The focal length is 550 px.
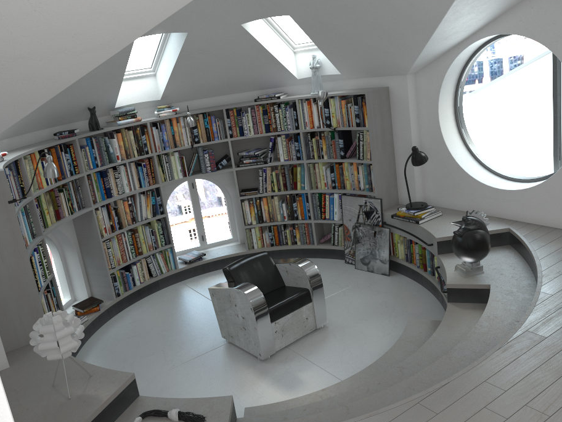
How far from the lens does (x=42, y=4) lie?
2.17 meters

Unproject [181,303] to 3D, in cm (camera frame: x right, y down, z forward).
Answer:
(-114, 106, 627)

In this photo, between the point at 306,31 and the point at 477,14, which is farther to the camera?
the point at 306,31

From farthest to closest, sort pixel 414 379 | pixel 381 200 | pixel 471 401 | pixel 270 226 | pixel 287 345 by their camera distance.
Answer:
1. pixel 270 226
2. pixel 381 200
3. pixel 287 345
4. pixel 414 379
5. pixel 471 401

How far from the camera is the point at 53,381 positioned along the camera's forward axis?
360cm

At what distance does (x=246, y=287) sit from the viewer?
4810 mm

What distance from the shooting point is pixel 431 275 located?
5.65 metres

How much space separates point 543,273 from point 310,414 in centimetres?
212

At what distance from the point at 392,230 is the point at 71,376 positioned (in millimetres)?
3719

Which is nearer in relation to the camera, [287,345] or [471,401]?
[471,401]

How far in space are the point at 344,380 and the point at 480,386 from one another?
4.29 feet

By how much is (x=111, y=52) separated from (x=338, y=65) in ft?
12.2

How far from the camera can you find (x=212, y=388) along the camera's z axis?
4570 mm

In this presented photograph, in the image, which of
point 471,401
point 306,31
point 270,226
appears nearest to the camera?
point 471,401

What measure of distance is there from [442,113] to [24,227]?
426 centimetres

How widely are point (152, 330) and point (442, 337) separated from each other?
3.01 metres

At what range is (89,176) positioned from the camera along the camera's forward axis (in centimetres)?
596

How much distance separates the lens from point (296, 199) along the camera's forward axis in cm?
691

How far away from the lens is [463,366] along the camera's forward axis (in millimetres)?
3497

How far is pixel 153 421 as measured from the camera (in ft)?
11.2

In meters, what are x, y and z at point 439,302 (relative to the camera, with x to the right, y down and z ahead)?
(1.57, 0.90, 5.44)

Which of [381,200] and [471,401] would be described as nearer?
[471,401]

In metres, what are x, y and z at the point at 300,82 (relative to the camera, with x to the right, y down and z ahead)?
(0.24, -1.57, 6.70)
